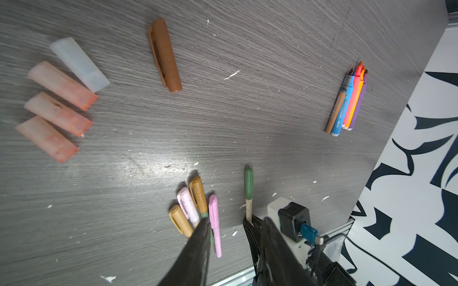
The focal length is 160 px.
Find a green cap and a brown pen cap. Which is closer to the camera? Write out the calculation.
Green cap: pixel (248, 171), depth: about 25.9 cm
Brown pen cap: pixel (158, 33), depth: about 13.8 cm
Compare the depths: 13.8 < 25.9
Closer: brown pen cap
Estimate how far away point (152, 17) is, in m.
0.141
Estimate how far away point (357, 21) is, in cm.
27.7
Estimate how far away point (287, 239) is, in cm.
21.9
